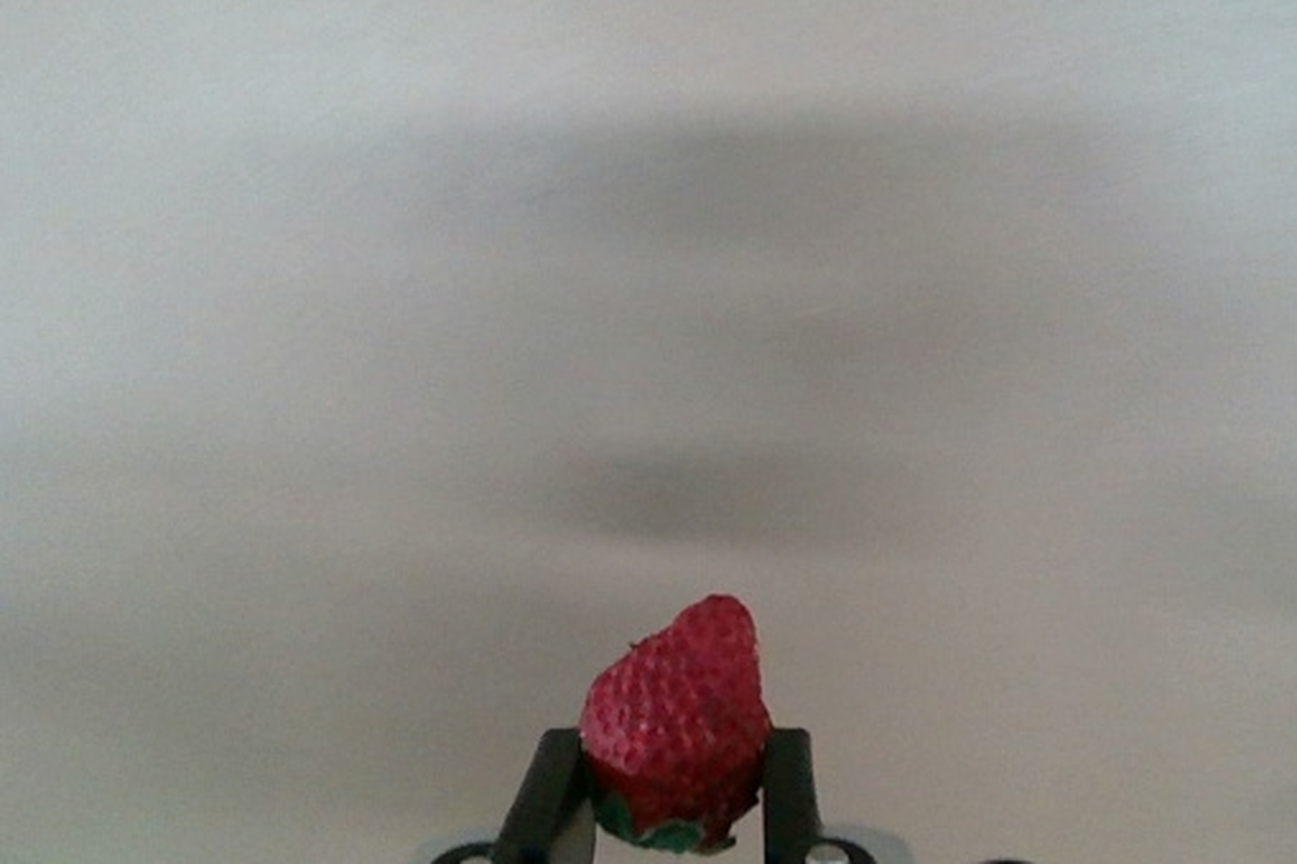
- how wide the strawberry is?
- Approximately 2.8 centimeters.
